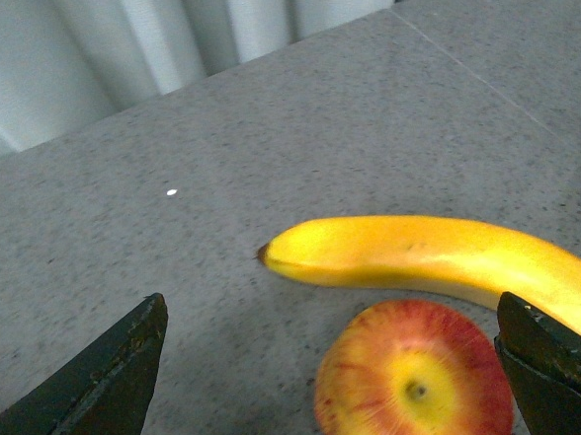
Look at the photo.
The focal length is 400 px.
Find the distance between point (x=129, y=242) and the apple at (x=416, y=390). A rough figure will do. ~19 centimeters
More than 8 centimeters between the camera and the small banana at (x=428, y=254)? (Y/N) Y.
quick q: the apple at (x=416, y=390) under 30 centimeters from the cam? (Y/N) Y.
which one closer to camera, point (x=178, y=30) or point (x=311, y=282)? Point (x=311, y=282).
